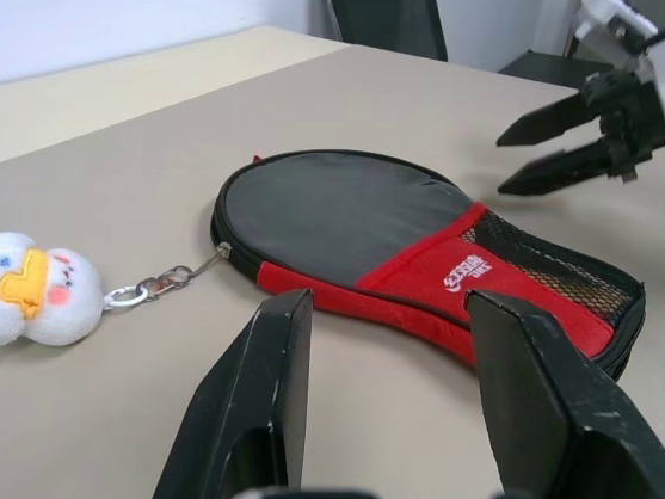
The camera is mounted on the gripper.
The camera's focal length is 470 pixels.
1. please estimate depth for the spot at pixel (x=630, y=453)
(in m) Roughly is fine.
0.06
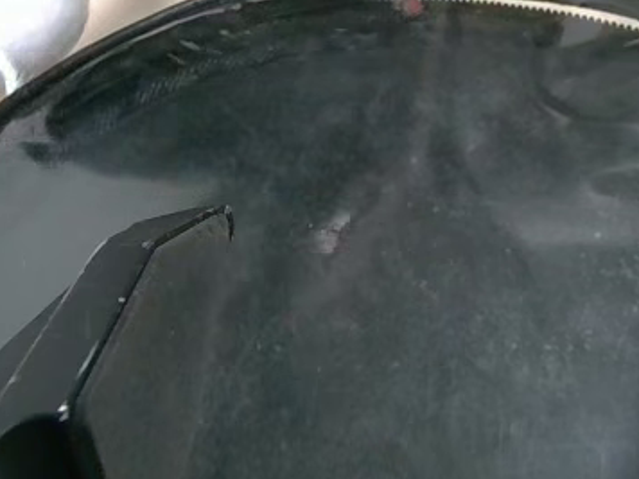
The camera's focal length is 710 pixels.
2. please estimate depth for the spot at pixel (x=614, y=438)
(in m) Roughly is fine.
0.09
